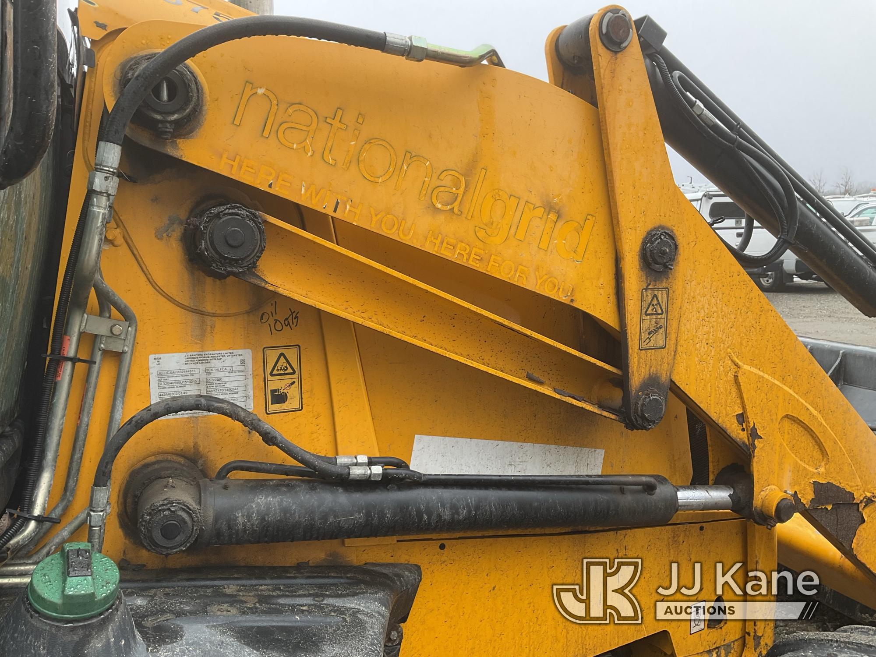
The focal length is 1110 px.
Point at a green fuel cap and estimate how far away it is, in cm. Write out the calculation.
Position in the image: (73, 583)
Edges: (27, 595), (117, 572)
Size in the image = √((117 - 27)² + (595 - 572)²) = 93 px
Actual size ≈ 10.7 cm
Distance = focal length × actual size / size in the image = 1110 × 10.7 / 93 = 127.7 cm
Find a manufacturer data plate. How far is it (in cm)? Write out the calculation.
Position in the image: (202, 376)
Edges: (149, 376), (251, 376)
Size in the image = 251 - 149 = 102 px
Actual size ≈ 15.5 cm
Distance = focal length × actual size / size in the image = 1110 × 15.5 / 102 = 168.7 cm
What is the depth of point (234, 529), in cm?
161.6
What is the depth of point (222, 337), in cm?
169.2
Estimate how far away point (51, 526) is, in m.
1.580
